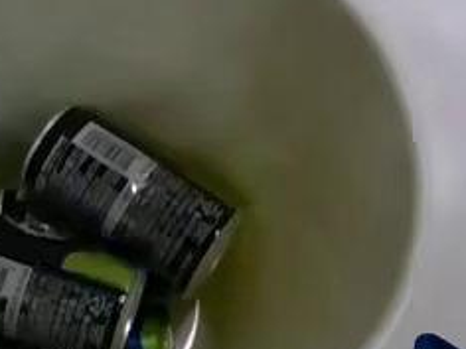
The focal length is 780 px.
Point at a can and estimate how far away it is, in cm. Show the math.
Location: (83, 170)
Endpoints: (34, 142), (216, 264)
Size in pixels = √((216 − 34)² + (264 − 142)²) = 219 px
Real size ≈ 10.8 cm
Depth = focal length × real size ÷ size in pixels = 780 × 10.8 ÷ 219 = 38.5 cm
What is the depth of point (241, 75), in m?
0.349
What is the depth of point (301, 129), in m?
0.330
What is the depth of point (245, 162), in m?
0.378
